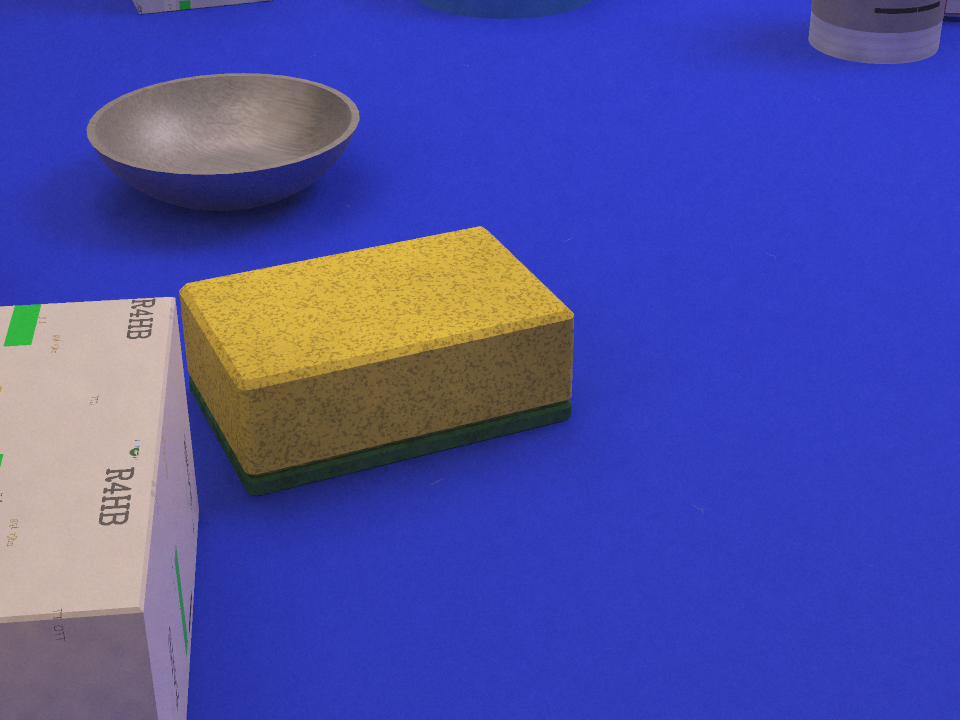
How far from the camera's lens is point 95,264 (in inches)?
22.59

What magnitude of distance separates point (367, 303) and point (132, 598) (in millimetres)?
180

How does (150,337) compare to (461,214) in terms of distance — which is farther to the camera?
(461,214)

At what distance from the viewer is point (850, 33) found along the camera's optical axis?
74.8 cm

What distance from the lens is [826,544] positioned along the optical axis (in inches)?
16.88

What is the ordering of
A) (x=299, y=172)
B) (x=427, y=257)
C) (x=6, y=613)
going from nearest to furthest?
(x=6, y=613)
(x=427, y=257)
(x=299, y=172)

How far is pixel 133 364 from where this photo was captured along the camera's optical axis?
1.242ft

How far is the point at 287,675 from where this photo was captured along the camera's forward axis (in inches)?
15.14

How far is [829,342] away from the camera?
52.3 cm

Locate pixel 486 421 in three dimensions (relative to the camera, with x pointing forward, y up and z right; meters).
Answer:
(0.471, -0.018, 0.002)

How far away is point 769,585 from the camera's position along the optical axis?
414 millimetres

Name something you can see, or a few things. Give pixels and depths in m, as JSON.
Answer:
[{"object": "bowl", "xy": [224, 138], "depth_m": 0.657}]

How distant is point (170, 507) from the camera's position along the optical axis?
1.194 feet

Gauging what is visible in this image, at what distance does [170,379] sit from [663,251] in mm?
247

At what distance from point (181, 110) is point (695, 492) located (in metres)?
0.31

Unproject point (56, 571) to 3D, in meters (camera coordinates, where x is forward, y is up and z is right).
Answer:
(0.310, -0.041, -0.082)

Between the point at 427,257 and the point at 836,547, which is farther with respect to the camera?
the point at 427,257

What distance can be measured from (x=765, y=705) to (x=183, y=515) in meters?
0.15
